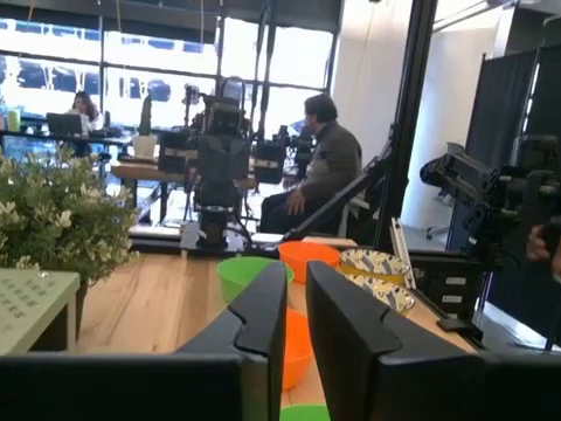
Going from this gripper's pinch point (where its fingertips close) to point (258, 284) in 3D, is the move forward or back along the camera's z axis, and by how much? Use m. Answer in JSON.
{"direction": "back", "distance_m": 0.023}

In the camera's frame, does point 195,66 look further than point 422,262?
Yes

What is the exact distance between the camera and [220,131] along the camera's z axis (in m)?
0.603

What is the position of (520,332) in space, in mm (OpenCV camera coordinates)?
(1548, 789, 2487)

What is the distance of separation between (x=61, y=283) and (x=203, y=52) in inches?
141.73

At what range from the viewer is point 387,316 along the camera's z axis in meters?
0.071

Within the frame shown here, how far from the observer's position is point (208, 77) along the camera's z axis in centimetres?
354.0

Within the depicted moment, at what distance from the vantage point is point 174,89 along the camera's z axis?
350.7cm

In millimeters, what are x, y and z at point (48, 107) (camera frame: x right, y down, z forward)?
(-2181, -972, 3444)

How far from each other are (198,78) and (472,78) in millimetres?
2435

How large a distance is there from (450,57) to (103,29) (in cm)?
317.5

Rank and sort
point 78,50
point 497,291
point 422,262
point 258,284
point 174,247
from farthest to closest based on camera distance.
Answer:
point 78,50, point 497,291, point 422,262, point 174,247, point 258,284

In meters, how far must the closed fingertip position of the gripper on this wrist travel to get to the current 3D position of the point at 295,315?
0.368

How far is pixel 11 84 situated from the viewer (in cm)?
338.8

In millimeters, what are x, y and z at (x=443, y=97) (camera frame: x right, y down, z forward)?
(1476, -1023, 3500)

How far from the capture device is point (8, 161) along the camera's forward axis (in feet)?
1.144

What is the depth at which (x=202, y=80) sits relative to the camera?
3.533 meters

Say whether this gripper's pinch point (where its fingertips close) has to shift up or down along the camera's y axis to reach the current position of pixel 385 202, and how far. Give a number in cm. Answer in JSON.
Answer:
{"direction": "up", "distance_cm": 3.6}

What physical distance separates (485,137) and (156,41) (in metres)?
2.916

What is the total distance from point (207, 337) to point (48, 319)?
239mm

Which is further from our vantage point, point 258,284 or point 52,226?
point 52,226

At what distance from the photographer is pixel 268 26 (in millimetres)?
3482

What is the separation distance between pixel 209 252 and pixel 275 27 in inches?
128.90

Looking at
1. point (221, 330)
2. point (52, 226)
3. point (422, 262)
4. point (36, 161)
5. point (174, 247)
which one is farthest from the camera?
point (422, 262)

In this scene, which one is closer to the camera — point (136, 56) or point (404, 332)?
point (404, 332)

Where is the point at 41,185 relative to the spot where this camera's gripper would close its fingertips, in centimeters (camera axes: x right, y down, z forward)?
(-22.9, -4.4, 23.3)

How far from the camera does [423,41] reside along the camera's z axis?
760 mm
